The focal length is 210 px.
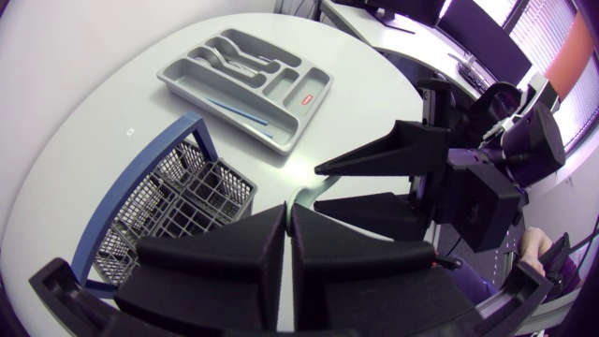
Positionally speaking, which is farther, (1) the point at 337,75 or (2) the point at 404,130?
(1) the point at 337,75

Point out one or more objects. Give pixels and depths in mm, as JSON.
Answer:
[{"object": "organizer", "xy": [309, 94], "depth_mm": 520}, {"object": "basket", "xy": [178, 211], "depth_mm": 210}]

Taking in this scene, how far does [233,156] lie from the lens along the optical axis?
1.296 ft

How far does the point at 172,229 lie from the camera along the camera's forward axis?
0.20 meters

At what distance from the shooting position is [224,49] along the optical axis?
1.723ft

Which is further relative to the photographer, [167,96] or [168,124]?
[167,96]

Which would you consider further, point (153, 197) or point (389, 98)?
point (389, 98)

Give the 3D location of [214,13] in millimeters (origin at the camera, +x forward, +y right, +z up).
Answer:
(729, -327, 599)

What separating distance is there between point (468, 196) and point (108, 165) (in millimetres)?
548

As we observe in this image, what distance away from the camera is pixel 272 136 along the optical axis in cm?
43.3

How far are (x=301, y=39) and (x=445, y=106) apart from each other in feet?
2.18

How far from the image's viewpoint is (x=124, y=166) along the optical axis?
331 mm

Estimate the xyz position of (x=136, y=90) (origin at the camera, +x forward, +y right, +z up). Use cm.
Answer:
(43.0, -40.3, 16.3)

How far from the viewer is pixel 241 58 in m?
0.53

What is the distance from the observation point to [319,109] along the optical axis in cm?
50.5

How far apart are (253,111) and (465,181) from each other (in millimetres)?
416

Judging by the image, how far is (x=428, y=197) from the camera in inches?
5.26

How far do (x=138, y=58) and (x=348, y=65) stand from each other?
68.3 cm
